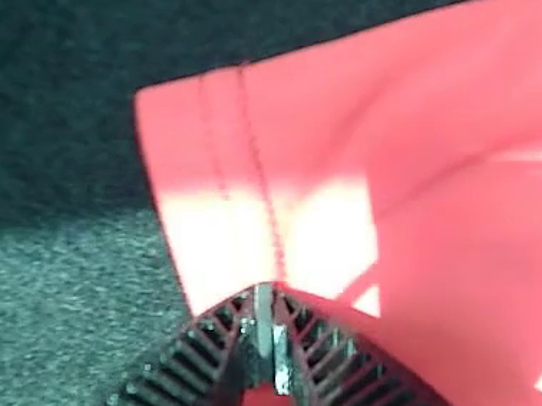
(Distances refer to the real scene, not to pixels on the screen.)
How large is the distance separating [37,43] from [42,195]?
0.098 ft

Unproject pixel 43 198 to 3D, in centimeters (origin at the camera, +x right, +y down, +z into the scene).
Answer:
(-4.6, -0.1, 13.6)

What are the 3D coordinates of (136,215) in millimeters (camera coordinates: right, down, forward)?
(-27, 3, 135)

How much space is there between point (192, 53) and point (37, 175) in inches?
1.56

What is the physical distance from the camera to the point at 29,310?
0.144 metres

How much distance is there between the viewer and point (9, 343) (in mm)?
147

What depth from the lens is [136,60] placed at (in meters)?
0.128

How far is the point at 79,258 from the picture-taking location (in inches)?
5.50

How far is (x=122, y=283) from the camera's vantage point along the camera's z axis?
0.460ft

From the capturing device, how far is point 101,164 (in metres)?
0.133

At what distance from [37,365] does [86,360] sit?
1.1 cm

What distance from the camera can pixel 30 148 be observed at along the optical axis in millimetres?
134

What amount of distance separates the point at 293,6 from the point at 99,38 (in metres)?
0.037

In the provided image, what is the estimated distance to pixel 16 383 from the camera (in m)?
0.150

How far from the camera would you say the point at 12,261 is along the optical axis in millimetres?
141

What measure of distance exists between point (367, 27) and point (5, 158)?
7.6 centimetres

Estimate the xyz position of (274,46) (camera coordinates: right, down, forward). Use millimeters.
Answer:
(1, -30, 126)
